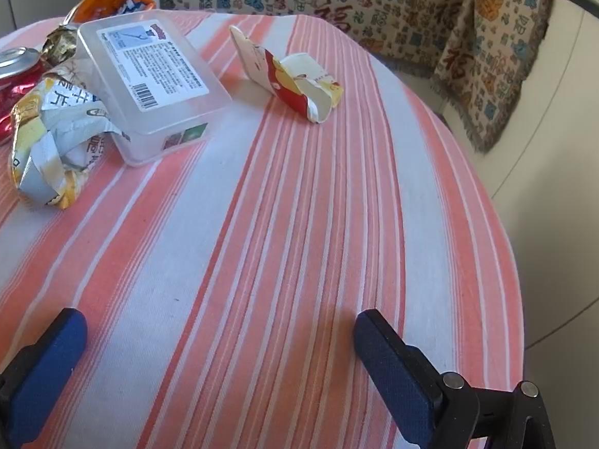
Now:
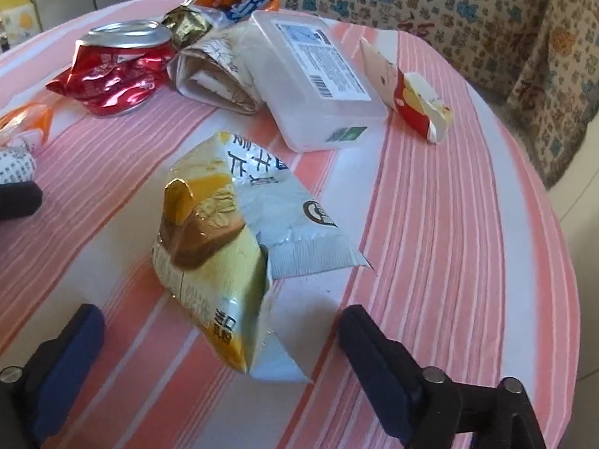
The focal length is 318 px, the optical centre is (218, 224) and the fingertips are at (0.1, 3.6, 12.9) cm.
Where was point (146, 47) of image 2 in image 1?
[12, 76]
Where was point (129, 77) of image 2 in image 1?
[5, 106]
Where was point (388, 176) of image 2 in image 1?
[257, 164]
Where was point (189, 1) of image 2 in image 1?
[68, 19]
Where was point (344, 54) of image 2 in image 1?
[183, 46]
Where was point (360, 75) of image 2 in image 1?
[213, 66]
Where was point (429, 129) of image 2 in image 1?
[309, 108]
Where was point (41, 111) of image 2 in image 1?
out of view
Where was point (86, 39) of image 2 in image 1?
out of view
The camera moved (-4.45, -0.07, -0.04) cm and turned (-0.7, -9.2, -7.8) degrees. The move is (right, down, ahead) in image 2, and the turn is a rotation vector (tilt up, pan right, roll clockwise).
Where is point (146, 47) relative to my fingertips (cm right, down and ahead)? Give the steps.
In image 1: (12, 76)
Lens distortion: too large to triangulate
Estimated depth ≈ 16.9 cm
Right of the camera ≈ -4.4 cm
Down from the camera ≈ -10.8 cm
Offset = (right, down, depth) - fingertips = (-4.4, -10.8, 16.9) - (0.1, 3.6, 12.9) = (-4.5, -14.4, 4.0) cm
If I closed now, would that point be between the fingertips? no
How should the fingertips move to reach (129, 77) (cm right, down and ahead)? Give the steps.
In image 1: (5, 106)
Lens distortion: too large to triangulate
Estimated depth ≈ 18.3 cm
Right of the camera ≈ -5.8 cm
Down from the camera ≈ -9.5 cm
Offset = (right, down, depth) - fingertips = (-5.8, -9.5, 18.3) - (0.1, 3.6, 12.9) = (-5.9, -13.1, 5.4) cm
If I closed now, would that point be between the fingertips? no
